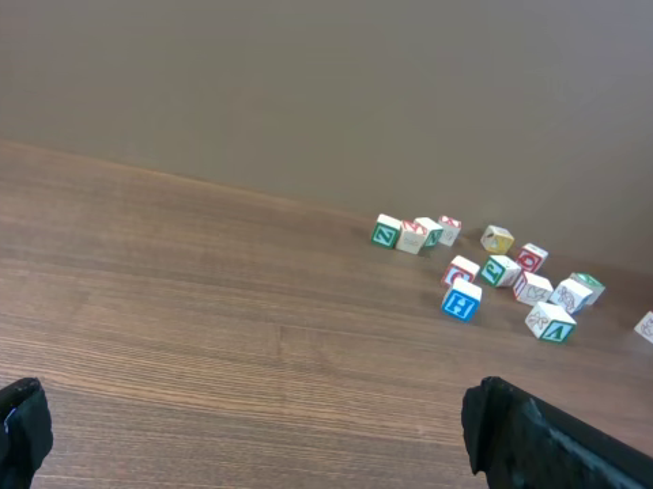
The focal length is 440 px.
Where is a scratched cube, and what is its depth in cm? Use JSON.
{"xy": [460, 304], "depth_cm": 46.0}
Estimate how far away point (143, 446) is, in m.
0.258
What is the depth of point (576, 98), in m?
0.575
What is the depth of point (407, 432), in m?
0.316
